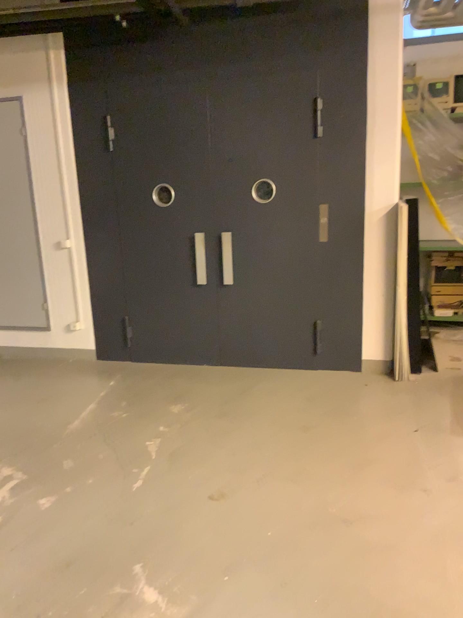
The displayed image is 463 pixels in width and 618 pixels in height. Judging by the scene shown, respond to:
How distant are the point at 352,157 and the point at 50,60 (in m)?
2.72

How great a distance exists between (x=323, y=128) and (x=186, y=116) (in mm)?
1140

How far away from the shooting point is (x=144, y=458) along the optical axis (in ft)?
10.1

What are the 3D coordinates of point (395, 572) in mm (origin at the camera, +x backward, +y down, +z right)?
(-2094, 1100, 673)

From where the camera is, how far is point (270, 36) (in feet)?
13.1

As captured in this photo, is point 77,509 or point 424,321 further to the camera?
point 424,321

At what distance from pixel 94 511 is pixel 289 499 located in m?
0.99

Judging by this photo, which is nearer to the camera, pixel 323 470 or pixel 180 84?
pixel 323 470

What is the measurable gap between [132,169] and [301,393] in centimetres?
239

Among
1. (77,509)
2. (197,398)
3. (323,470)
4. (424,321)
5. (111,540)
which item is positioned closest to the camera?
(111,540)

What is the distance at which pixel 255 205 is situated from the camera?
4.29m

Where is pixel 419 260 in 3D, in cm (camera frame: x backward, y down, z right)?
(-416, -34, 153)

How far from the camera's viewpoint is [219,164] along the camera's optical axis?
4.28 metres

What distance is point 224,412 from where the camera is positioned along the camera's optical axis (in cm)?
369

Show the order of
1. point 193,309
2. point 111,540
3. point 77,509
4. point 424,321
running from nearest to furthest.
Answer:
point 111,540 < point 77,509 < point 424,321 < point 193,309

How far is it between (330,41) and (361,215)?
4.37 feet

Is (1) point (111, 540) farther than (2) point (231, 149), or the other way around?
(2) point (231, 149)

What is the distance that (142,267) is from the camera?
15.3ft

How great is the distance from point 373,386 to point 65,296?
295 cm

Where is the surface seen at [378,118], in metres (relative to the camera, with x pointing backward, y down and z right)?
(-3.91, -1.40, 1.13)

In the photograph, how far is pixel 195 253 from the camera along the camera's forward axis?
4.47m

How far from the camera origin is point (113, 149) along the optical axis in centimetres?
449

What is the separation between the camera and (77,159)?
15.0 ft
